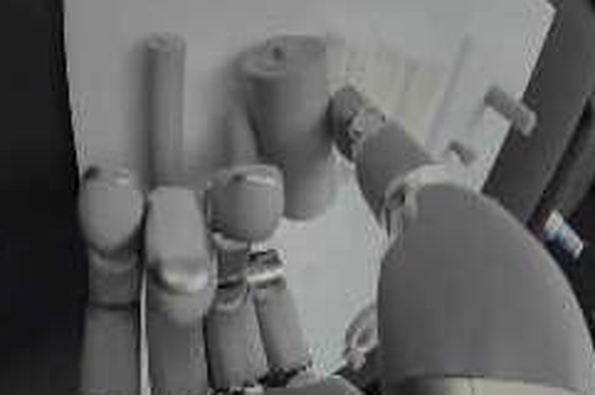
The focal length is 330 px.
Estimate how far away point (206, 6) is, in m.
0.112
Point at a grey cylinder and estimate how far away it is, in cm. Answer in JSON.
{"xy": [287, 80], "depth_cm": 11.6}
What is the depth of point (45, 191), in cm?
10.9
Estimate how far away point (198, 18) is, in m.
0.113
